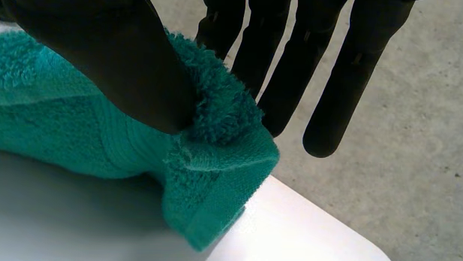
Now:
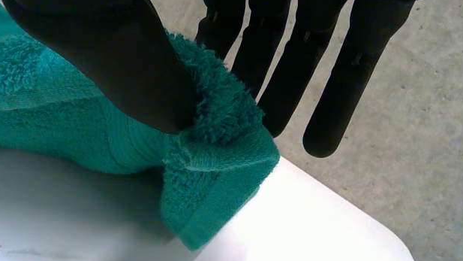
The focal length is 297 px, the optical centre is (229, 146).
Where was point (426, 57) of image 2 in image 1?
[406, 77]
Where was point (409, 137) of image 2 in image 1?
[392, 154]
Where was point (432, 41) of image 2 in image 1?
[411, 62]
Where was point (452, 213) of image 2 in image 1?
[436, 229]
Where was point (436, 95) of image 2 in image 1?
[416, 113]
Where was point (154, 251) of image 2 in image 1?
out of view
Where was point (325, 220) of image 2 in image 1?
[310, 238]
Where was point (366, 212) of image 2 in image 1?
[352, 228]
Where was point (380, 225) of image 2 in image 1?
[366, 241]
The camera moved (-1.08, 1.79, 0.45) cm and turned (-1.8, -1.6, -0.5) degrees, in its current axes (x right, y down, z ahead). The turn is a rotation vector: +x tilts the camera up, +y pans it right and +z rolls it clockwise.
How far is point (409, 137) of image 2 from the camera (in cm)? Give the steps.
Match in image 1: (392, 154)
Lens distortion: small
With the camera's turn undone = (392, 154) rotated by (1.8, 1.6, 0.5) degrees = (403, 146)
Parallax in y = 146 - 137 = 9 px, too small to triangulate
Depth by eye ≈ 56.8 cm
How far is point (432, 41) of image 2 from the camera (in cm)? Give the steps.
Match in image 1: (411, 62)
Lens distortion: small
With the camera's turn undone = (411, 62) rotated by (1.8, 1.6, 0.5) degrees = (425, 52)
Parallax in y = 52 - 41 = 11 px
Pixels from centre = 52 - 146 = -94 px
Depth = (focal length · move down - pixels from centre · move ahead) / parallax = (297 · 1.79 - (-94) · 0.45) / 11 = (531.63 - (-42.3)) / 11 = 573.93 / 11 = 52.2 cm
